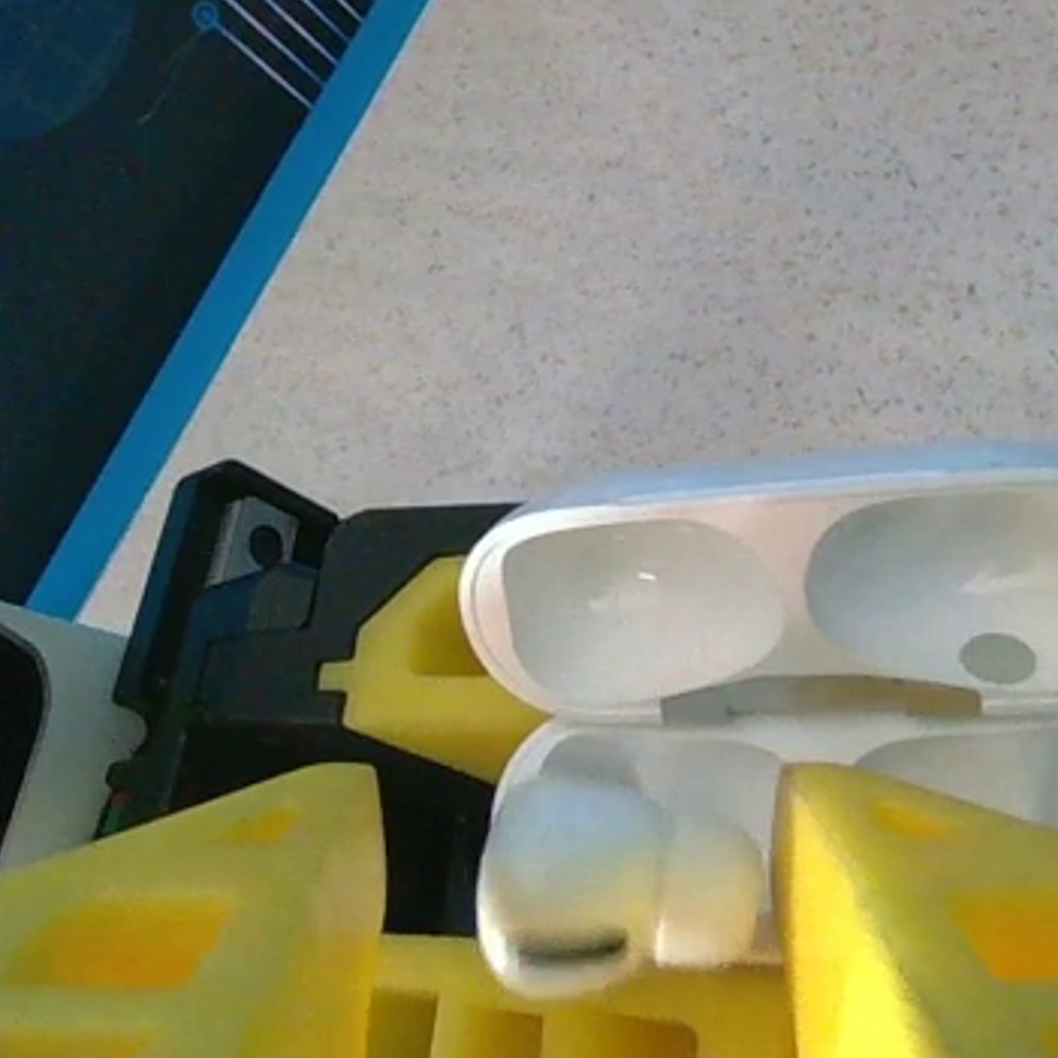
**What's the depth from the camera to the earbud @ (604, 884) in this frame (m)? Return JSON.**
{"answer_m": 0.091}

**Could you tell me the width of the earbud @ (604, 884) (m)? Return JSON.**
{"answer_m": 0.014}

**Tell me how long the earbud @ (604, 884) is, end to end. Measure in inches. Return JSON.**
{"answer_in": 0.9}

